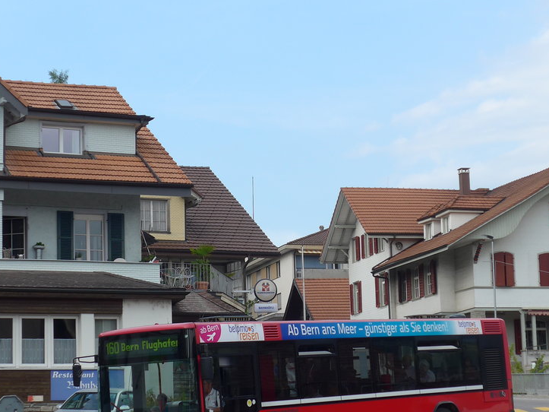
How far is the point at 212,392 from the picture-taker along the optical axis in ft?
63.6

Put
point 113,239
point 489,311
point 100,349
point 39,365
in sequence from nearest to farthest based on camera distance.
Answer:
point 100,349
point 39,365
point 113,239
point 489,311

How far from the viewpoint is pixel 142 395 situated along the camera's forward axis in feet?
64.3

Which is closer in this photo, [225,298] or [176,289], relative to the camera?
[176,289]

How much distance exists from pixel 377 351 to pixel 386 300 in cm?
4792

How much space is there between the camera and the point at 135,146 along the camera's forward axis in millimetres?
40802

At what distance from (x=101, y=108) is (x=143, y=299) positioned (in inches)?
365

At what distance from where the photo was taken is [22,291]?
32.5 metres

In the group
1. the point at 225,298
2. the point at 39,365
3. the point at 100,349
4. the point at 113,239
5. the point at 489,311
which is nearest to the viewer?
the point at 100,349

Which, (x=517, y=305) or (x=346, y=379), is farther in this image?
(x=517, y=305)

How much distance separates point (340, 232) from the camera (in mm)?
75532

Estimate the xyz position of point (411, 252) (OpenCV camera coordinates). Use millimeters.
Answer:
(7623, 2607, 64977)

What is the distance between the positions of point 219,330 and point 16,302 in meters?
14.4

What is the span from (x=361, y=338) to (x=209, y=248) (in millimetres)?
23037

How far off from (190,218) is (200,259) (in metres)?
10.2

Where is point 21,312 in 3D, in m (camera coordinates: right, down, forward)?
(-7.15, 2.99, 32.76)

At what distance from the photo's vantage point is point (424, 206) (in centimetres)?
7138

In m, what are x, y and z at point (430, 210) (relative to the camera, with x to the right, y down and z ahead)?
(9.32, 0.25, 69.50)

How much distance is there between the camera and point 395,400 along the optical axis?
900 inches

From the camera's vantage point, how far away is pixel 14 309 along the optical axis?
32.6m

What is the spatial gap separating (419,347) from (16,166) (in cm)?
1835

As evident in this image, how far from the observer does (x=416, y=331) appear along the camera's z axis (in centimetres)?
2377
